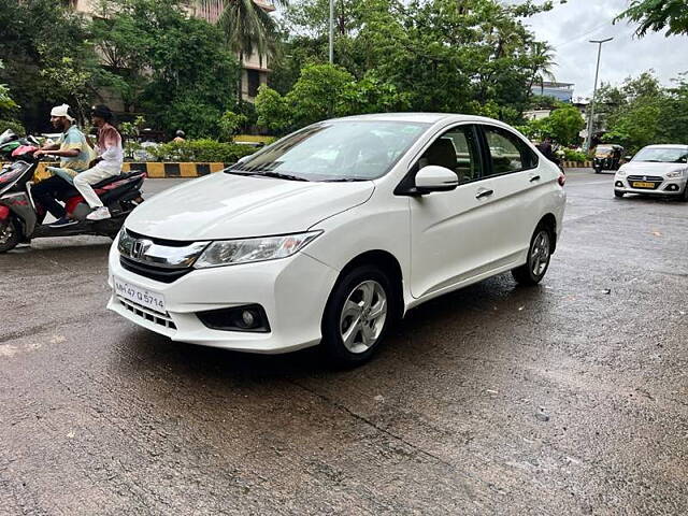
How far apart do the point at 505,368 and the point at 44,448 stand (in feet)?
8.50

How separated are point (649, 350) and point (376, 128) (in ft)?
8.33

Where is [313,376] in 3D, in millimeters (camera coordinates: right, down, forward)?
(-180, 699, 3287)

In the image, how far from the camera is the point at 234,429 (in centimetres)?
270

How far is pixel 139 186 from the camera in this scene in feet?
21.1

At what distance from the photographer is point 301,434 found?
8.79 ft

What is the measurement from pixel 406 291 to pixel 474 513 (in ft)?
5.47

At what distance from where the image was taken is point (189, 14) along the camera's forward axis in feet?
105

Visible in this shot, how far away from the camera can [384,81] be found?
1958 centimetres

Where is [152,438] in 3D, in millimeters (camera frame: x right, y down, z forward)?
(-896, 840, 2605)

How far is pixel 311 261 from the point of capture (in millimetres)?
2977

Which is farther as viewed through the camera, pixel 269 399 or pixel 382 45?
pixel 382 45

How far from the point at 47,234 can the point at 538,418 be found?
17.6 feet

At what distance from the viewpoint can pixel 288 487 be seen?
2289 millimetres

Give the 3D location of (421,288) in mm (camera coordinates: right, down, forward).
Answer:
(527, 207, 3775)

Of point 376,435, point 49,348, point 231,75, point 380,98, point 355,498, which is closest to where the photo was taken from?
point 355,498

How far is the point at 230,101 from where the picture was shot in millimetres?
29500

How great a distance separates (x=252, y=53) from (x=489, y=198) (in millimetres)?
29230

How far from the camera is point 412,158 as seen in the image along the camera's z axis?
373cm

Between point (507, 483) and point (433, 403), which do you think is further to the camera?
point (433, 403)

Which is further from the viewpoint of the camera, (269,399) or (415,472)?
(269,399)

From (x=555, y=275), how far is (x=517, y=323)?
72.4 inches

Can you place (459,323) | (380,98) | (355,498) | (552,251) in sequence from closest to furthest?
(355,498) < (459,323) < (552,251) < (380,98)
